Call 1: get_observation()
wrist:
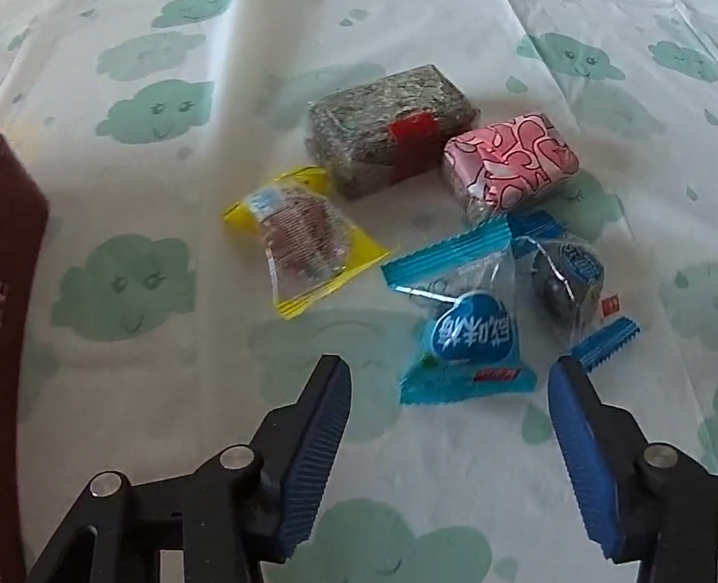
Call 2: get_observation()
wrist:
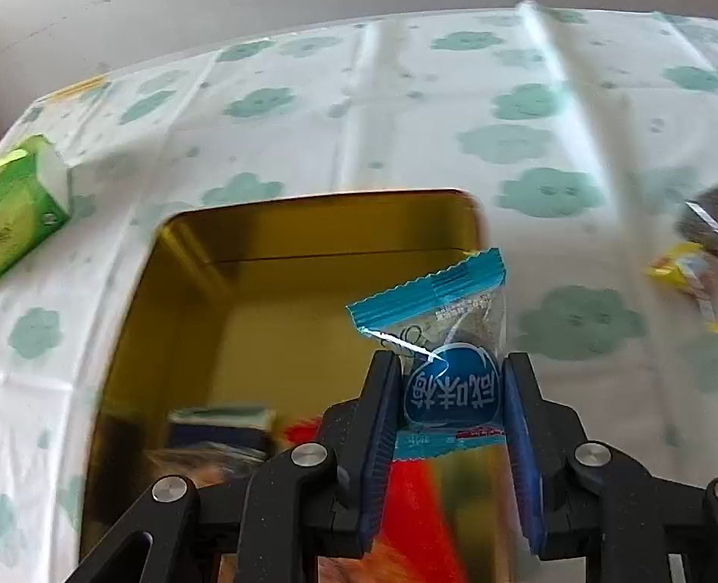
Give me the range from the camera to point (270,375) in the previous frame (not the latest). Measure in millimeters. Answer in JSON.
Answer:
{"answer_mm": 150}
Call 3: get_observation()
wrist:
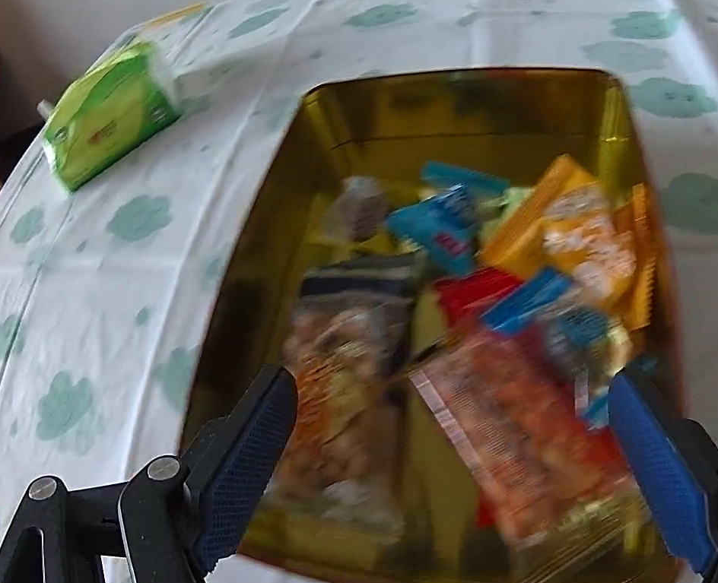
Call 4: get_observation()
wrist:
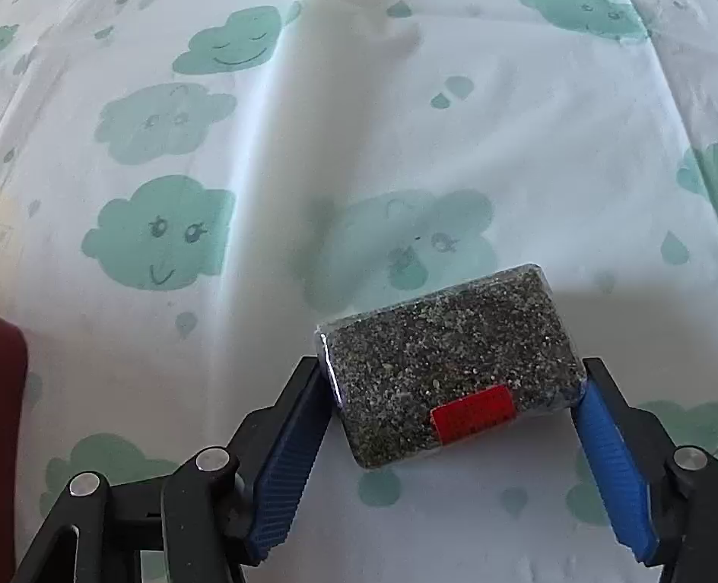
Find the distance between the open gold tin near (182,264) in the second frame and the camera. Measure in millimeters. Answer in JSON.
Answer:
{"answer_mm": 264}
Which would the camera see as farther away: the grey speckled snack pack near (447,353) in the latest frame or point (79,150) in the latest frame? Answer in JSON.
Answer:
{"answer": "point (79,150) in the latest frame"}
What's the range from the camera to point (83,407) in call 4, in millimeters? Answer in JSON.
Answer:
{"answer_mm": 133}
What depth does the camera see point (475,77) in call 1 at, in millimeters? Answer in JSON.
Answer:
{"answer_mm": 213}
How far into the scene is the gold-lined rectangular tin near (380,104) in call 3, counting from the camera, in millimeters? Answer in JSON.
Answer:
{"answer_mm": 252}
